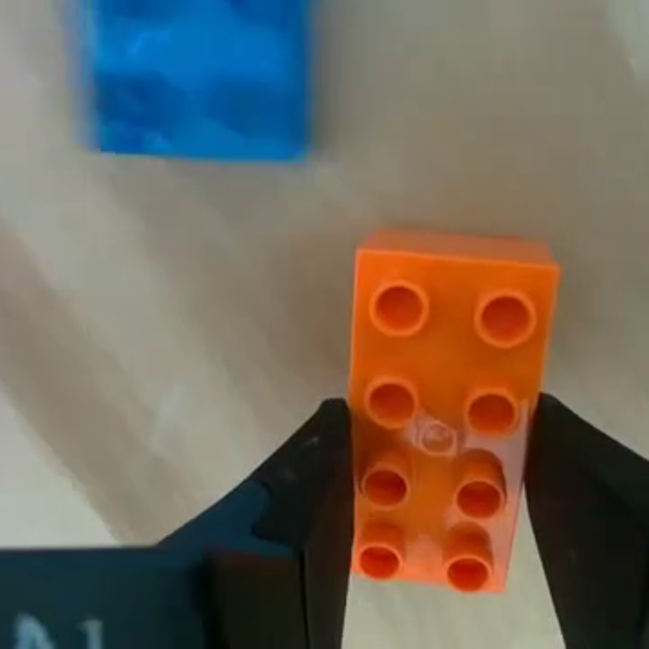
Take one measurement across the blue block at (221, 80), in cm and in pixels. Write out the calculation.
Physical size: about 3.3 cm
Edge pixels: (89, 80), (307, 80)
Apparent size = 307 - 89 = 218 px
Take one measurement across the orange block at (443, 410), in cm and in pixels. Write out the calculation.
Physical size: about 2.9 cm
Edge pixels: (350, 402), (530, 419)
Apparent size = sqrt((530 - 350)^2 + (419 - 402)^2) = 181 px
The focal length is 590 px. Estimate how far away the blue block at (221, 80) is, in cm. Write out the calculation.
Distance from the camera = focal length * physical size / apparent size = 590 * 3.3 / 218 = 8.9 cm
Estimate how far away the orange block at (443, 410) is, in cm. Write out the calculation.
Distance from the camera = focal length * physical size / apparent size = 590 * 2.9 / 181 = 9.5 cm
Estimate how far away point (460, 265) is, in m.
0.088
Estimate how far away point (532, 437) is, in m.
0.094
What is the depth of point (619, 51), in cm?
9.9
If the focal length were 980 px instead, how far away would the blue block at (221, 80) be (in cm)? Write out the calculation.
Distance from the camera = focal length * physical size / apparent size = 980 * 3.3 / 218 = 14.8 cm
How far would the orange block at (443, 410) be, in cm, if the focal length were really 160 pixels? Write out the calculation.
Distance from the camera = focal length * physical size / apparent size = 160 * 2.9 / 181 = 2.6 cm
